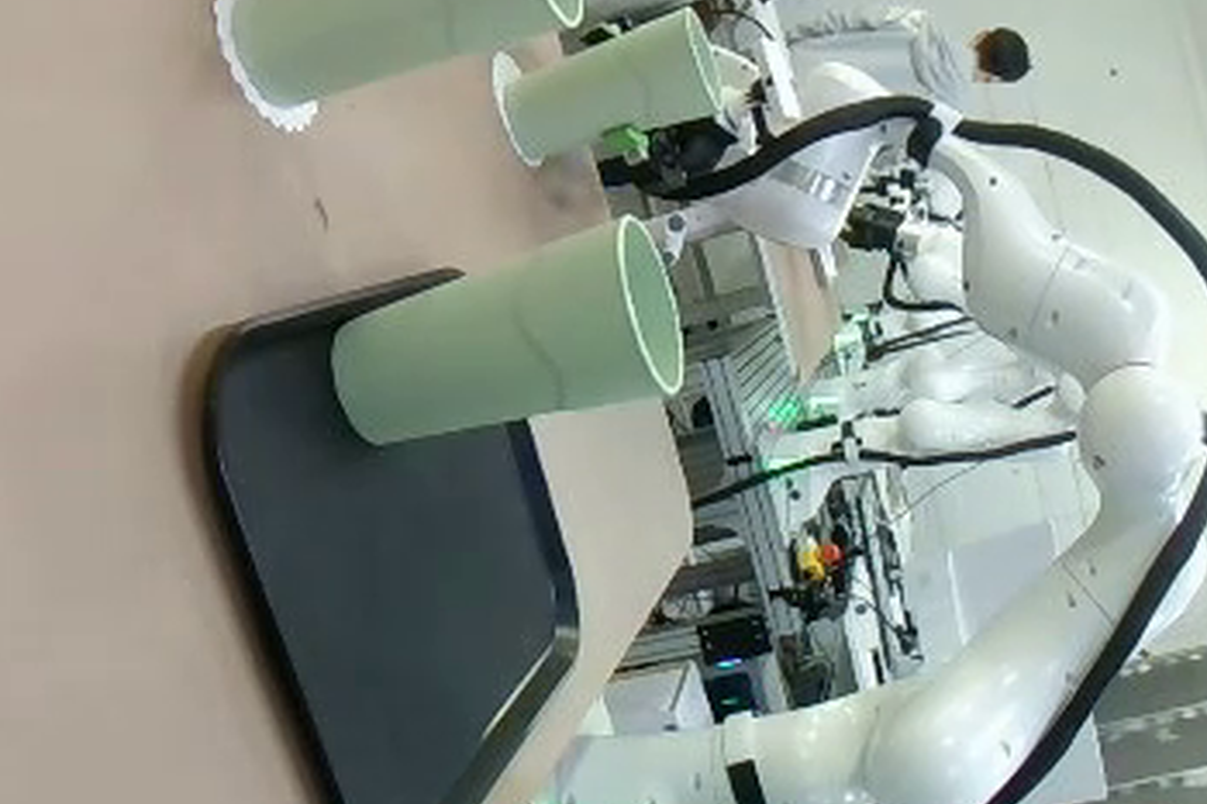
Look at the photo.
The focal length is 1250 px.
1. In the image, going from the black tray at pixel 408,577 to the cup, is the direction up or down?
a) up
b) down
a
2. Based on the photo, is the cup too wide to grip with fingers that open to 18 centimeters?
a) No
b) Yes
a
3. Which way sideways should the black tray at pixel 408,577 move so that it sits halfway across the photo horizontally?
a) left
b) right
b
